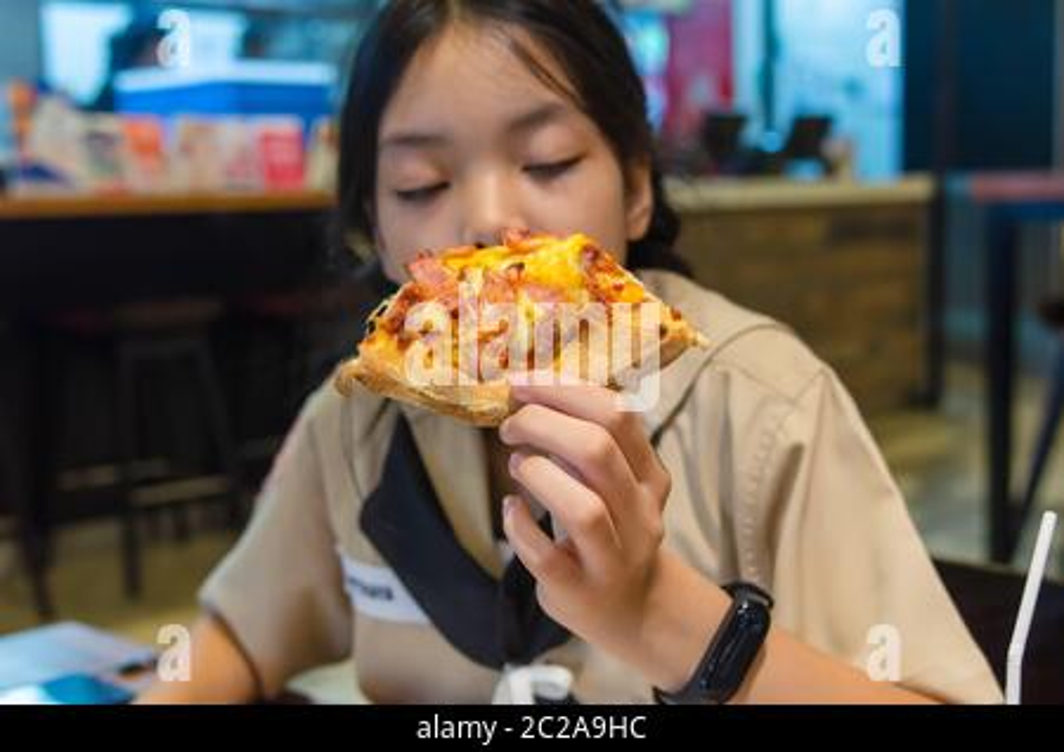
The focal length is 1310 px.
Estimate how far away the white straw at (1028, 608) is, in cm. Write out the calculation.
Edge pixels: (1047, 510), (1008, 704)
Actual size ≈ 8.7 cm
Apparent size = √((1047 - 1008)² + (704 - 510)²) = 198 px
Distance = focal length × actual size / apparent size = 1310 × 8.7 / 198 = 57.6 cm
